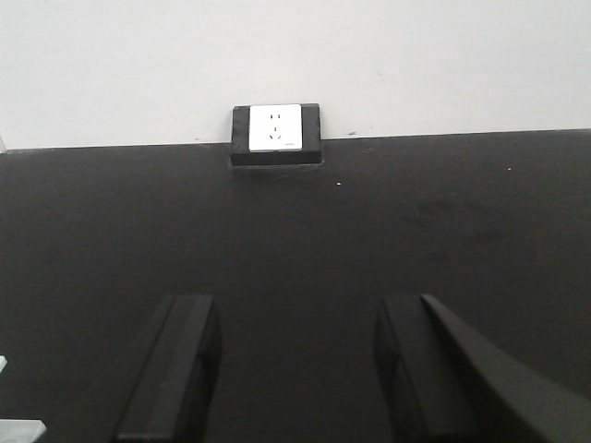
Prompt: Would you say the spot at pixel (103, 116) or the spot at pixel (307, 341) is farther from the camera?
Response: the spot at pixel (103, 116)

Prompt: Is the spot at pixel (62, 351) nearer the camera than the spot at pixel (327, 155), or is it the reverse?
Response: the spot at pixel (62, 351)

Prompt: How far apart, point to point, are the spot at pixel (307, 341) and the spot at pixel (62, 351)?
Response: around 9.5 inches

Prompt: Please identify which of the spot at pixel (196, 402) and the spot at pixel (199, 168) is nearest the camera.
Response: the spot at pixel (196, 402)

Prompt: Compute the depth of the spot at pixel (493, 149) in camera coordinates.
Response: around 29.3 inches

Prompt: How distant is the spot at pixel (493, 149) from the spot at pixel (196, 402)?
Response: around 29.5 inches

